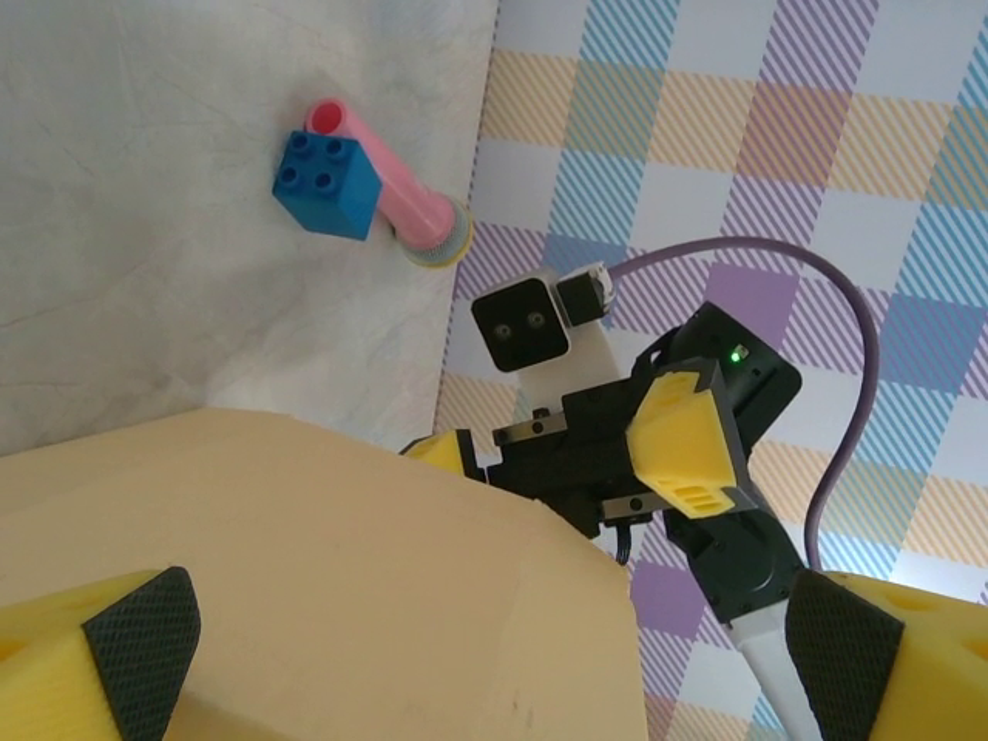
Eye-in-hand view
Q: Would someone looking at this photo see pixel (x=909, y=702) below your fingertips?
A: Yes.
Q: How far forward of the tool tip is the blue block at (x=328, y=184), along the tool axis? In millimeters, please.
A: Approx. 195 millimeters.
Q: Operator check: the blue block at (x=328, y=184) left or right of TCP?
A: Left.
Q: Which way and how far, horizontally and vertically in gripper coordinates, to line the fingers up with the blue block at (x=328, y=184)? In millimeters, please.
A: 66 millimeters left and 32 millimeters up.
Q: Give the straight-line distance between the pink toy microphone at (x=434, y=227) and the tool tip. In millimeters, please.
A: Approx. 316 millimeters.
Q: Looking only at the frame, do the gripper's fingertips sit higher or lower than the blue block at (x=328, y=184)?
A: Lower.
